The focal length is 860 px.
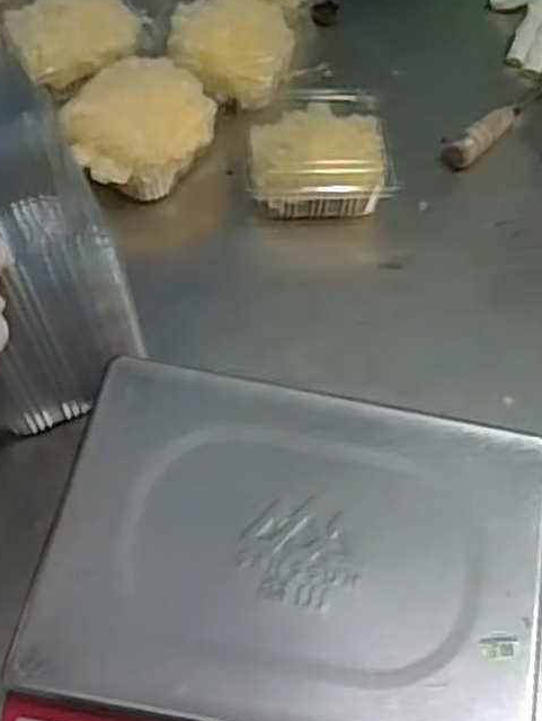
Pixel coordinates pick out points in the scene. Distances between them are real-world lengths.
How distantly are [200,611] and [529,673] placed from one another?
195 millimetres

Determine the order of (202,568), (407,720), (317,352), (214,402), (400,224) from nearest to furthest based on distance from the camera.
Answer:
(407,720)
(202,568)
(214,402)
(317,352)
(400,224)

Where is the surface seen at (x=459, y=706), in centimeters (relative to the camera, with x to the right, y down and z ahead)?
(10.5, 19.4, 45.9)

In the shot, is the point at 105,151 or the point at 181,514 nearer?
the point at 181,514

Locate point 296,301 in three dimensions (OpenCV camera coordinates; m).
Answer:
(0.022, -0.049, 0.738)

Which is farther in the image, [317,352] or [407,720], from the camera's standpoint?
[317,352]

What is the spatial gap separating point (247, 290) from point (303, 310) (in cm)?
5.2

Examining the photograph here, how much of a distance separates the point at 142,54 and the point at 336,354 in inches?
12.56

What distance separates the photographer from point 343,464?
1.760 ft

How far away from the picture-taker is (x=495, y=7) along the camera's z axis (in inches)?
36.48

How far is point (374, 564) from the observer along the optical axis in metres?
0.506

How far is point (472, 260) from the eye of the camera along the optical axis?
758mm

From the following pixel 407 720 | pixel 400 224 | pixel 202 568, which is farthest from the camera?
pixel 400 224

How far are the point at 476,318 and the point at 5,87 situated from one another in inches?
15.85

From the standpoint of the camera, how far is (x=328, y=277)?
0.753 m

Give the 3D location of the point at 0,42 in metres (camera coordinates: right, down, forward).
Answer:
(-0.189, -0.221, 0.651)

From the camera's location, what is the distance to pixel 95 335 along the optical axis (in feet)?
1.972

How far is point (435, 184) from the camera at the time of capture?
2.644ft

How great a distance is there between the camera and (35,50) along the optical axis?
2.713ft

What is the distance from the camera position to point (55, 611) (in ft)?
1.622

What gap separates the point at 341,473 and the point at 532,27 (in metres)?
0.576

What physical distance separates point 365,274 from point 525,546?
31.3 cm

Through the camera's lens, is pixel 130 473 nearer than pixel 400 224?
Yes
